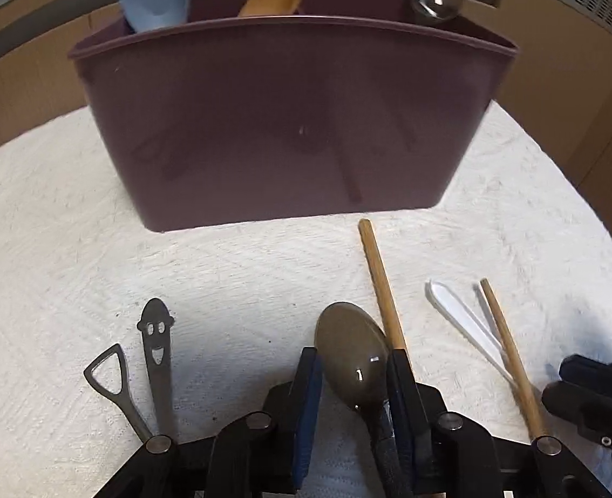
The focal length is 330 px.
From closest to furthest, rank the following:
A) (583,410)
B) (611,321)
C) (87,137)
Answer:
(583,410) → (611,321) → (87,137)

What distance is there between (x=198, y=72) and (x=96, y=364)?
0.126 meters

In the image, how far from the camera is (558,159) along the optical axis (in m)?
0.560

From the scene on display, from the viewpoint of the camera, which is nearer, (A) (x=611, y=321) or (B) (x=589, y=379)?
(B) (x=589, y=379)

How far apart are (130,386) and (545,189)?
0.954ft

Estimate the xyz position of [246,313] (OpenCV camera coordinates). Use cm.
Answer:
(-2.6, 2.7, 14.1)

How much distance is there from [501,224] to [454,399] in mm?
114

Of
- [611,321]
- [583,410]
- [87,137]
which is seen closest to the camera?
[583,410]

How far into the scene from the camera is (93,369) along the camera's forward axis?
0.119 m

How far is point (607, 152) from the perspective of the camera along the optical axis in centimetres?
46.0

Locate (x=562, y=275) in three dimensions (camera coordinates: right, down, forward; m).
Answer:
(0.155, 0.014, 0.157)

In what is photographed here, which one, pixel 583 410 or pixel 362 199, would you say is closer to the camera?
pixel 583 410

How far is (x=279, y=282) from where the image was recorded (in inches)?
5.93

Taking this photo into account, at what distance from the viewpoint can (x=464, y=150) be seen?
15.1cm

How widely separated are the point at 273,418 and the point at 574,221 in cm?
24.2

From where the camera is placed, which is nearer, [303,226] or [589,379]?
[589,379]

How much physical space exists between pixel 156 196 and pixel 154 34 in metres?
0.078

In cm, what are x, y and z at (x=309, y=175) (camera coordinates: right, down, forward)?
(0.1, -3.4, 15.0)

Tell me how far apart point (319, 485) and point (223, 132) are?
139 millimetres

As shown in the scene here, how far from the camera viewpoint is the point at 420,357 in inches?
5.14

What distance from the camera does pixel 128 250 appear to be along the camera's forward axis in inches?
6.18

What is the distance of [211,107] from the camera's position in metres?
0.113

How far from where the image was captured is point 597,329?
0.136 metres
